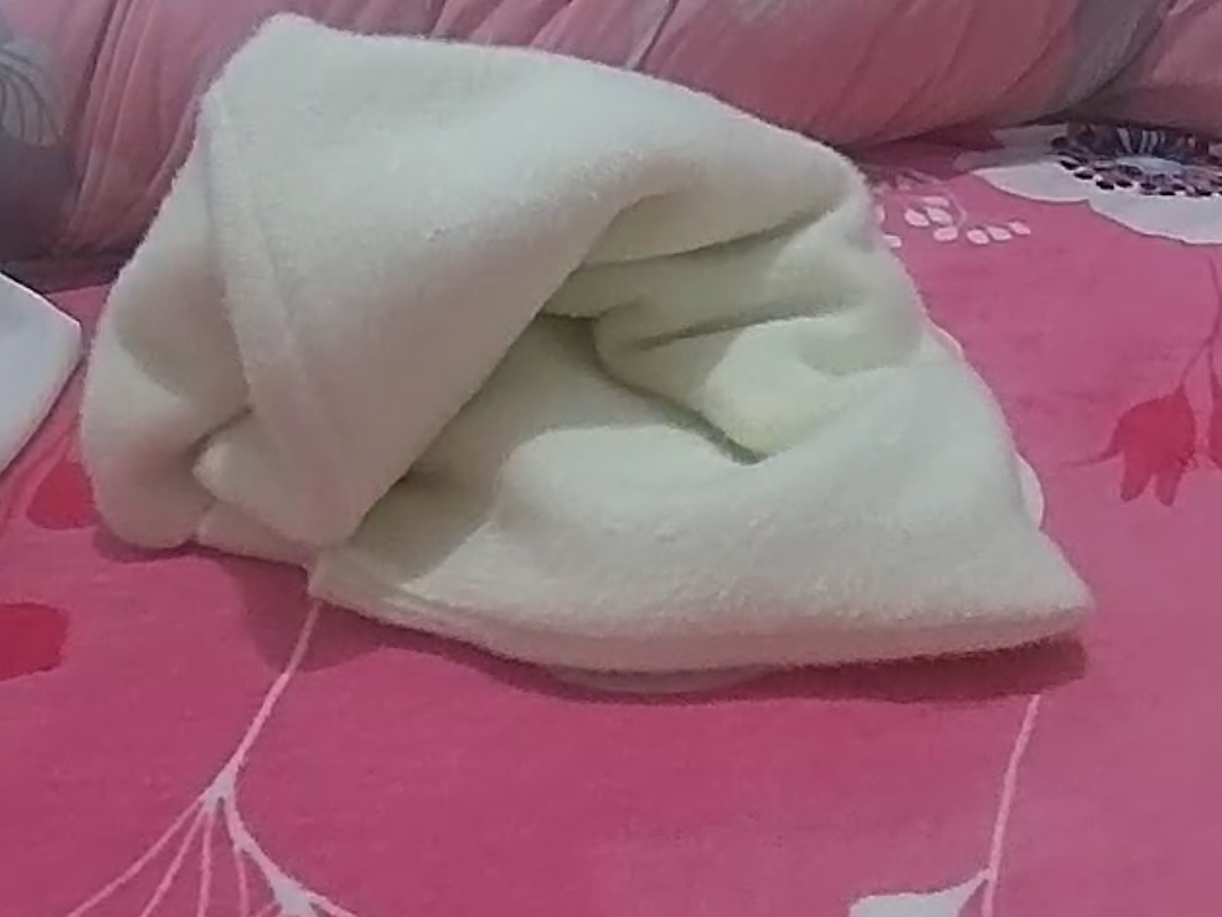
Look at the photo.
distance from camera to the cloth at 584,366	45.9 cm
true width of the cloth at 584,366	17.9 cm
